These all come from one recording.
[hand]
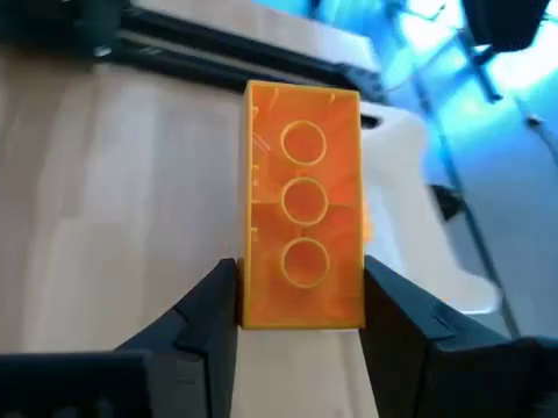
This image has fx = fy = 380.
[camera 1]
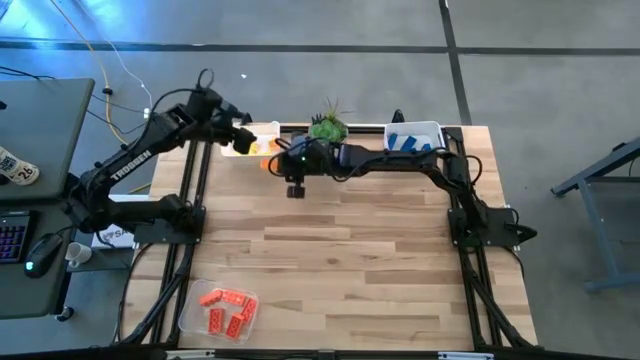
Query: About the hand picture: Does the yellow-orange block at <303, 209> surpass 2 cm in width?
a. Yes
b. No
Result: a.
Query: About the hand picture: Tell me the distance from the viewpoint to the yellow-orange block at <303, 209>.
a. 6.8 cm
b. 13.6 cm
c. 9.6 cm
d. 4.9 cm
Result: c.
